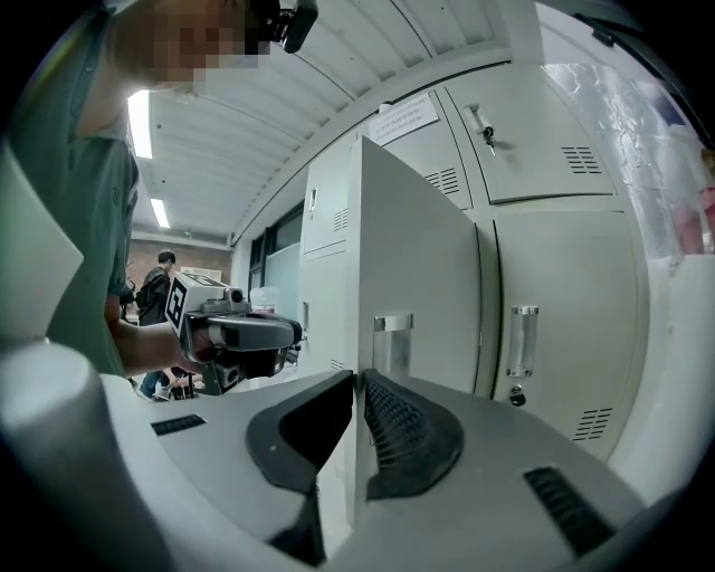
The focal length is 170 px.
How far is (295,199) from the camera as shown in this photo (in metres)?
2.111

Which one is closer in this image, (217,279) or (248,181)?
(248,181)

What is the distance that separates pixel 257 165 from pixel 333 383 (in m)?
2.586

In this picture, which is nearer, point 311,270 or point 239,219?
point 311,270

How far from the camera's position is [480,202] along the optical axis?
0.242m

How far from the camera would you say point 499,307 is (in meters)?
0.221

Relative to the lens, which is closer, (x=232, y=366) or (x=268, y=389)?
(x=268, y=389)

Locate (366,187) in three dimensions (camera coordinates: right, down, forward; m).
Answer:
(0.006, -0.075, 0.116)

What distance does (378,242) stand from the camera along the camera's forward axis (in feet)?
0.389

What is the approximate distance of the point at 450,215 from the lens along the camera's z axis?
17.3 centimetres

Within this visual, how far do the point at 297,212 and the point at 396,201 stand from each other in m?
2.587

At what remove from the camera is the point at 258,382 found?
1347 mm

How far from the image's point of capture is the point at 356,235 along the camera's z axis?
0.115m

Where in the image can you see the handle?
[392,341]

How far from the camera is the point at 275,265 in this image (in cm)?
259.9

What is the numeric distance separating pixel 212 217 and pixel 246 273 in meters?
1.394

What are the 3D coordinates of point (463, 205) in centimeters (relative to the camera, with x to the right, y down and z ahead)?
(19.3, -15.0, 26.5)

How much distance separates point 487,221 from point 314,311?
1.686 ft
